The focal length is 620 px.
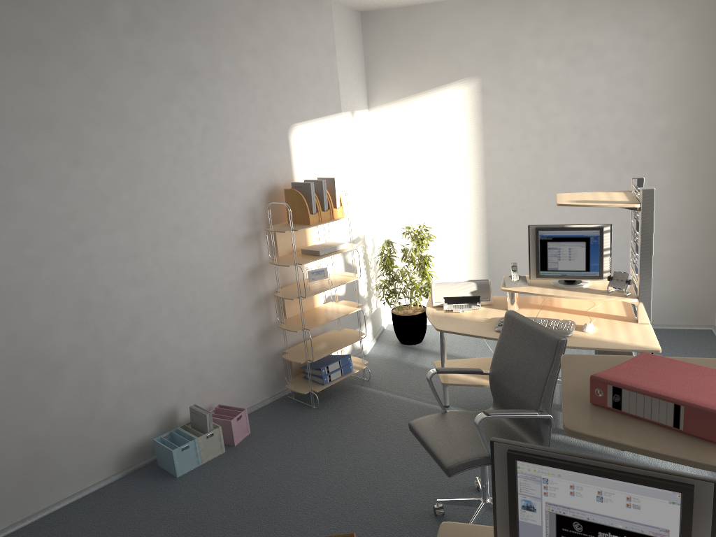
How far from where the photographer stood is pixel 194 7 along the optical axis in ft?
13.3

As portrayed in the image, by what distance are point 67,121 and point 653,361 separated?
131 inches

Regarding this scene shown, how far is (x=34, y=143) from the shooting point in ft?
11.3

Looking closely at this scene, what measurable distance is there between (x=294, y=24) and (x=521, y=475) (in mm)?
3964

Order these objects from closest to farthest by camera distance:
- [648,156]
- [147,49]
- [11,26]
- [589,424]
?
[589,424]
[11,26]
[147,49]
[648,156]

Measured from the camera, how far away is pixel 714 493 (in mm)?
1381

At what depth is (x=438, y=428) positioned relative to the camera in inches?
125

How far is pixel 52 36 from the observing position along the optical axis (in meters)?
3.45

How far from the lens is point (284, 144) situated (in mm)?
4706

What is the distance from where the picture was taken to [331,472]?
12.7 ft

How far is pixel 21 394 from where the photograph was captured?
11.6 ft

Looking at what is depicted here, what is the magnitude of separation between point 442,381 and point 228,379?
157cm

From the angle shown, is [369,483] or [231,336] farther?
[231,336]

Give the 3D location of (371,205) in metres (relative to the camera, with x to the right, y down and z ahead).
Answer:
(0.13, -0.60, 5.91)

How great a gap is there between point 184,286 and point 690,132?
13.8 feet

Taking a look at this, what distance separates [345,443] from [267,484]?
619 millimetres

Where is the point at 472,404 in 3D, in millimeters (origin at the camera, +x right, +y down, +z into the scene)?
(836, 995, 4536)

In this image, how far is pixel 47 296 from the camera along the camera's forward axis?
358 cm

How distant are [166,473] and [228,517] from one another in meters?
0.72

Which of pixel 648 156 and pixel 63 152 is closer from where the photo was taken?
pixel 63 152

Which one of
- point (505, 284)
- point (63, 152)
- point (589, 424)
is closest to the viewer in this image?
point (589, 424)

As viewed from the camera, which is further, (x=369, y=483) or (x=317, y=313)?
(x=317, y=313)

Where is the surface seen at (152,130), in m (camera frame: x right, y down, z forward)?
(-1.30, -0.88, 3.94)
